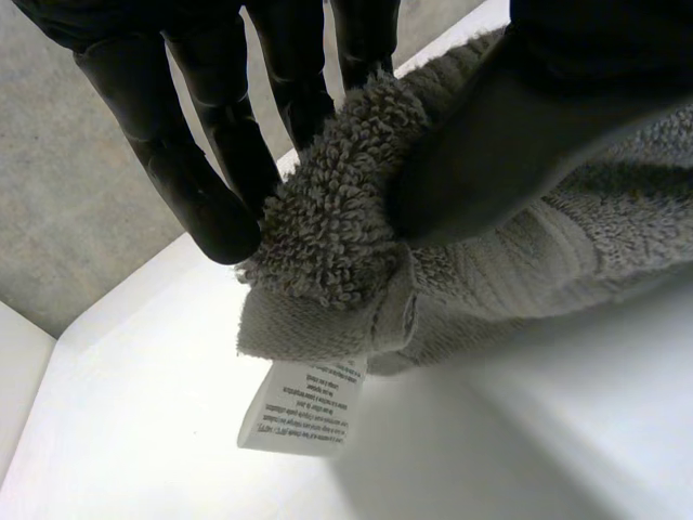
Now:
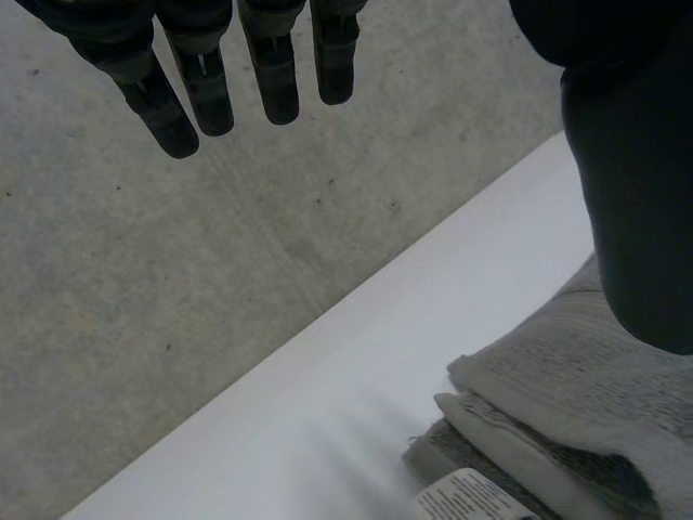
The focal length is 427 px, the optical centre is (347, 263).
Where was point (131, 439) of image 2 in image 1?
[170, 222]
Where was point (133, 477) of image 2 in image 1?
[179, 249]
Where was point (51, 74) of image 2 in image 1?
out of view
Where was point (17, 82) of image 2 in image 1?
out of view
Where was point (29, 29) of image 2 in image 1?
out of view
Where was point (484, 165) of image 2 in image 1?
out of view
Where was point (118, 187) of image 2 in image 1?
out of view
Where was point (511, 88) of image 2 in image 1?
out of view
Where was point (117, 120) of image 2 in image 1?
out of view
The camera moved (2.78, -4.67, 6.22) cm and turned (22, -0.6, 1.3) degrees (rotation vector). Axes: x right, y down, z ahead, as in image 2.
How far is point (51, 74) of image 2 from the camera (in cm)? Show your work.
Same point in image 1: out of view, so can't triangulate
Estimated depth ≈ 54.1 cm
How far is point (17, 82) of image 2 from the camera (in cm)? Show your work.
Same point in image 1: out of view, so can't triangulate
Estimated depth ≈ 52.7 cm
